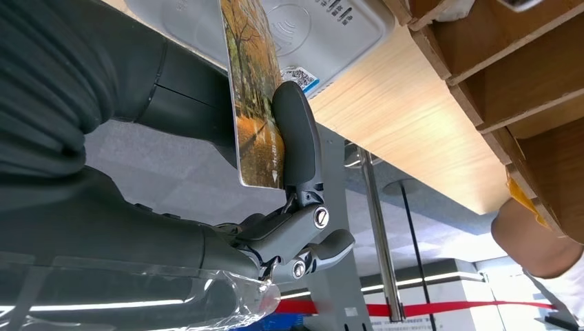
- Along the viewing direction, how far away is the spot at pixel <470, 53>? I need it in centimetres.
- 11.6 cm.
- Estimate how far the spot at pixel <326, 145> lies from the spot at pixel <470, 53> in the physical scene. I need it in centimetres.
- 134.4 cm.
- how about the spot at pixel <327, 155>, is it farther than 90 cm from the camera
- Yep.
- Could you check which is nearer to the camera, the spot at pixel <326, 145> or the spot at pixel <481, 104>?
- The spot at pixel <481, 104>.
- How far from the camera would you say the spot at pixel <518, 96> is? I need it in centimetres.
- 12.3 cm.
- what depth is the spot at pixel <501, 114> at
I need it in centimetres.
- 12.5 cm.
